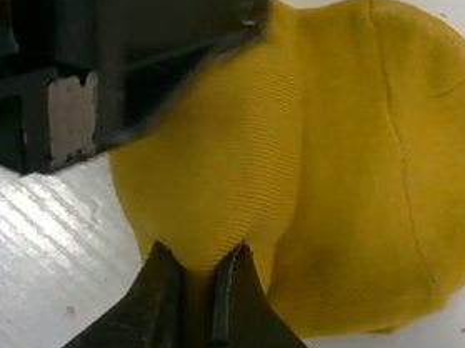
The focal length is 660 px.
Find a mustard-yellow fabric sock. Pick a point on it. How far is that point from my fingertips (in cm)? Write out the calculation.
Where the fingertips would meet: pixel (203, 257), depth ≈ 14.9 cm
Mustard-yellow fabric sock: pixel (334, 150), depth ≈ 15.8 cm
Ahead = object depth - fingertip depth = 15.8 - 14.9 = 0.9 cm
Right of the fingertips ≈ 3.1 cm
Down from the fingertips ≈ -2.5 cm
Total distance = √(ahead² + right² + down²) = √(0.9² + 3.1² + (-2.5)²) = 4.1 cm
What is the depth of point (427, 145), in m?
0.157
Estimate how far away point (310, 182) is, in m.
0.159
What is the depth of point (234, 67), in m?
0.140
